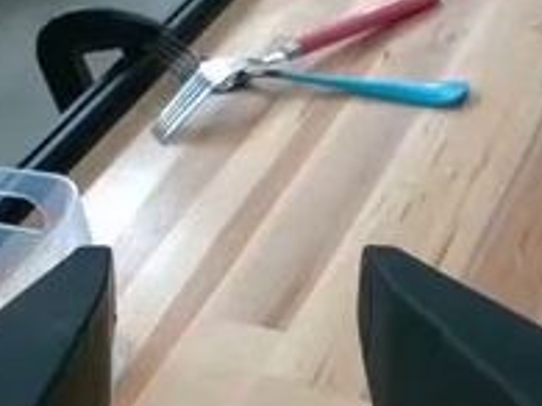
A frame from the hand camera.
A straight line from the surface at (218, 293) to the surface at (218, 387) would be 5.4 cm long.
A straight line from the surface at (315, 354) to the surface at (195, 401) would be 5.0 cm long.
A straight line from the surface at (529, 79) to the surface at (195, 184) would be 17.6 cm long.
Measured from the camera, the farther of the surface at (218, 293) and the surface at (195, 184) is the surface at (195, 184).
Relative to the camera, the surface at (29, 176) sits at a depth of 36.3 cm.
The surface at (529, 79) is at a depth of 46.5 cm.
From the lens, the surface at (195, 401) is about 35.4 cm away.
